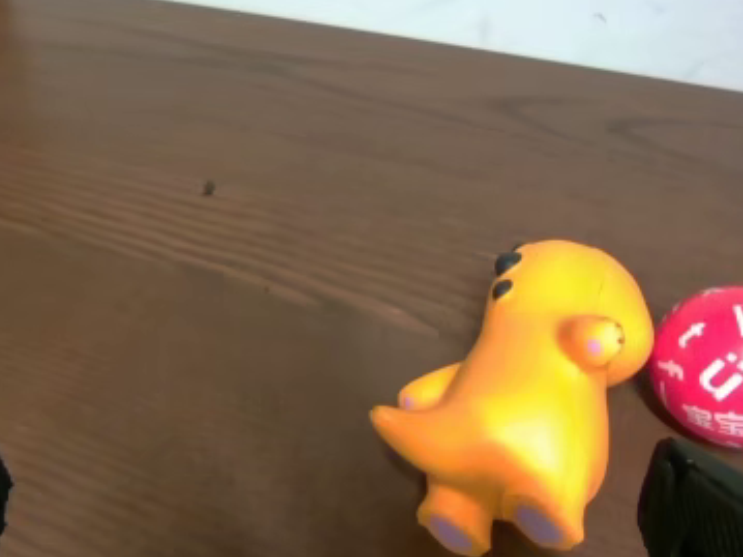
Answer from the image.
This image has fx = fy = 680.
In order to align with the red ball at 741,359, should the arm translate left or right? That's right.
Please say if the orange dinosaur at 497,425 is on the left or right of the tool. That's right.
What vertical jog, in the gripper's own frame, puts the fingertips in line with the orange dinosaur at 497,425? It's 7.3 cm down in the gripper's frame.
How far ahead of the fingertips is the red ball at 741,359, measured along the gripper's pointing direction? It's 13.0 cm.
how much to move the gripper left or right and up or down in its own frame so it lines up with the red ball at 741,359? The gripper should go 15.8 cm right and 7.6 cm down.
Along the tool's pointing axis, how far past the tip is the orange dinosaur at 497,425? Still 9.2 cm.
